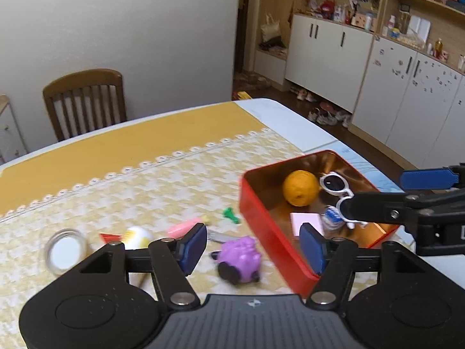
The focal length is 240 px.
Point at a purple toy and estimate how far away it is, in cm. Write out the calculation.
Position in the image: (239, 258)
Edge pixels: (216, 268), (261, 256)
Span in pixels = sqrt((261 - 216)^2 + (268 - 256)^2) = 47 px
Real span ≈ 5.2 cm
Depth = focal length * real span / span in pixels = 240 * 5.2 / 47 = 26.6 cm
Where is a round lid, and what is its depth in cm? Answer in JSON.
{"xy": [66, 250], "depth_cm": 23.8}
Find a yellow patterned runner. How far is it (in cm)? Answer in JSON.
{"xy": [144, 188], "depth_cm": 37.5}
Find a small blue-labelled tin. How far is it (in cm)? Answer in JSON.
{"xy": [331, 215], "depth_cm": 33.7}
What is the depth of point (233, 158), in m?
0.459
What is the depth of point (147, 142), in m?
0.472
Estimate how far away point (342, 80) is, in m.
2.046
